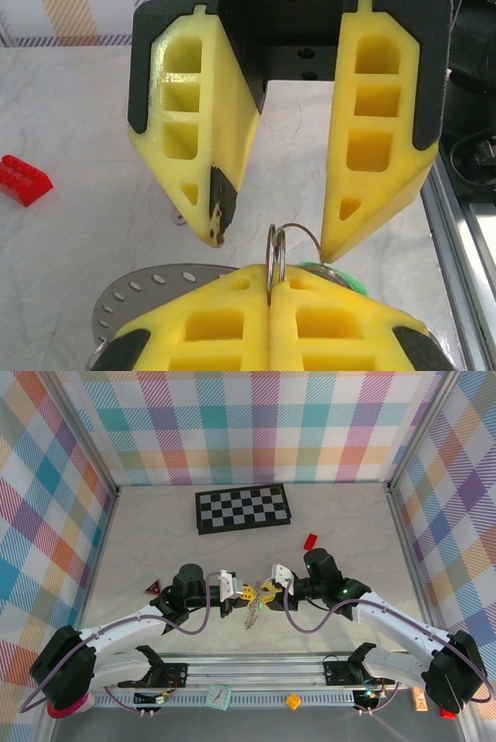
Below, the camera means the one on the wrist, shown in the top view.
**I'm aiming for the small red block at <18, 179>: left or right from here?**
Left

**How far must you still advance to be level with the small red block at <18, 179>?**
25.2 cm

